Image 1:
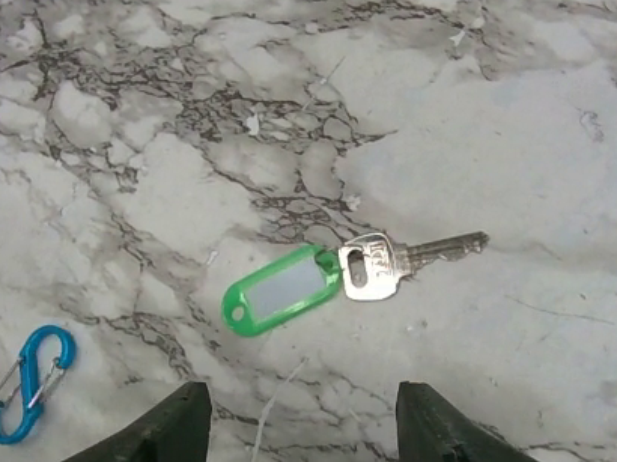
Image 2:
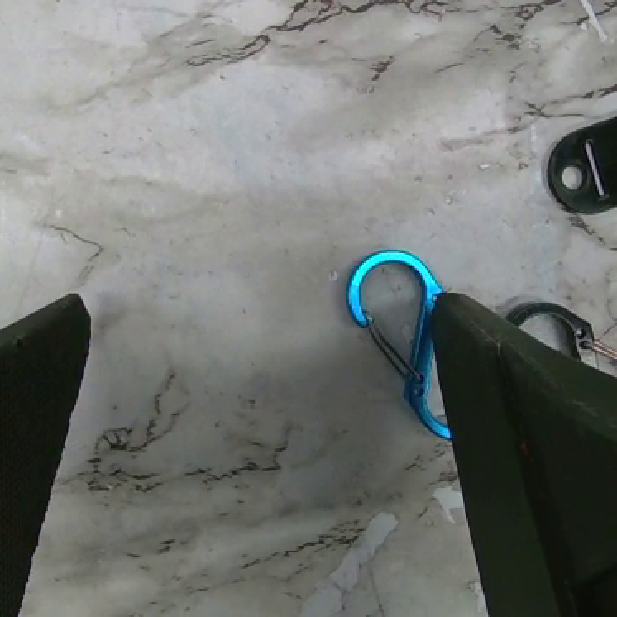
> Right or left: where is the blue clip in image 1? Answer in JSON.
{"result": "left"}
